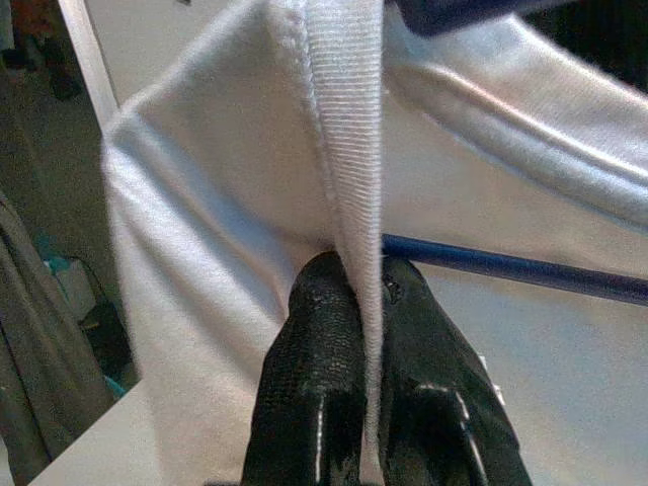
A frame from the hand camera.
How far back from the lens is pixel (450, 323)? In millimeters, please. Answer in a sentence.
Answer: The depth is 69 millimeters.
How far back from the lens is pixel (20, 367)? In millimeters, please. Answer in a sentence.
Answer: The depth is 969 millimeters.
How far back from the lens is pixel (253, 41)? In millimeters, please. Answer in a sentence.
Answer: The depth is 69 millimeters.
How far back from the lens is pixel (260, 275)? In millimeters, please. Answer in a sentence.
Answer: The depth is 101 millimeters.
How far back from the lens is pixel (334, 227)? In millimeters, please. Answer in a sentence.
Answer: The depth is 72 millimeters.
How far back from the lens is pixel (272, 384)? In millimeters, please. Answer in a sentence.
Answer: The depth is 61 millimeters.
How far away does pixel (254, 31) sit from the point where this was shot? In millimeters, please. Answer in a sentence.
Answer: That's 68 millimeters.
